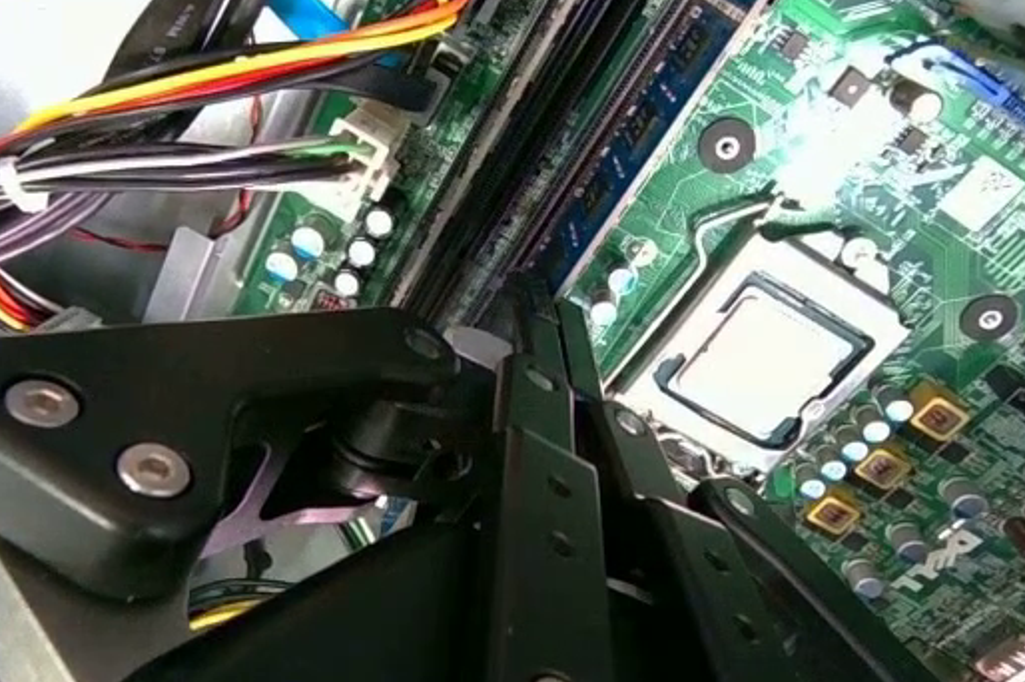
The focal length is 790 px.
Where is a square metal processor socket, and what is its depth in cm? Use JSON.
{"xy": [776, 336], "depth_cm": 18.5}
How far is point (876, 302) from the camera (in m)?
0.18
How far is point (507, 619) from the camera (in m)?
0.07
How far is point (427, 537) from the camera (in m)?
0.09
